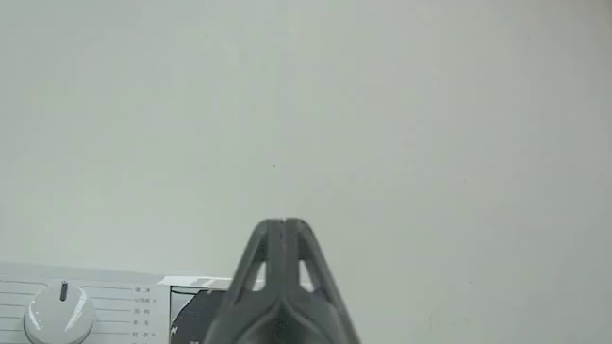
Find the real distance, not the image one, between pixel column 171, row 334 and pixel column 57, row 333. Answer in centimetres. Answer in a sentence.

I'd say 9.8 cm.

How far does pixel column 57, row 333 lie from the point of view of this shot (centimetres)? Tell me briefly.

Around 37.7 cm.

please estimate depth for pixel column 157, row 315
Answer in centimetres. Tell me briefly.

Roughly 42.8 cm from the viewpoint.

